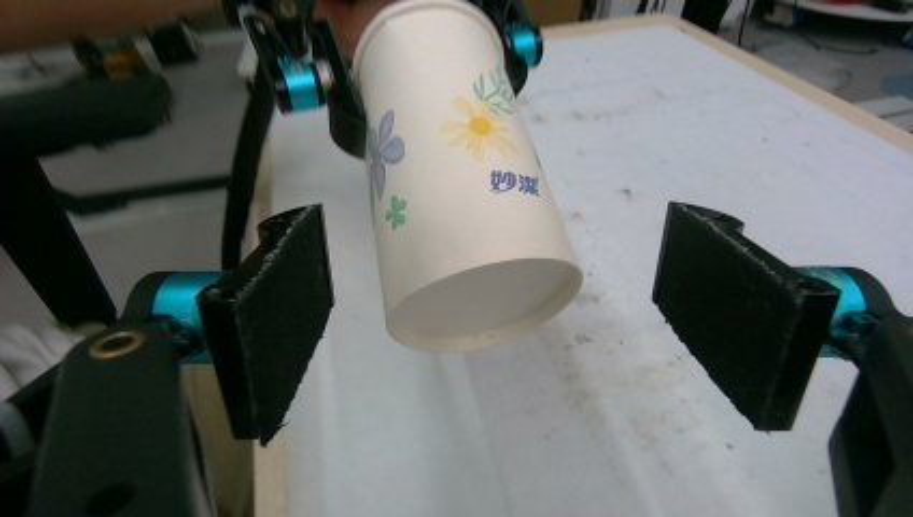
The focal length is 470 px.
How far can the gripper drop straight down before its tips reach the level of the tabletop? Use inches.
5.2 in
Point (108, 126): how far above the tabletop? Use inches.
1.6 in
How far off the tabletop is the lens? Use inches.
8.5 in
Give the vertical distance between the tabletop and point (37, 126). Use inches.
1.7 in
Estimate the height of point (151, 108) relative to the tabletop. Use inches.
1.8 in
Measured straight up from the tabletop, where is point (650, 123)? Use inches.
0.0 in
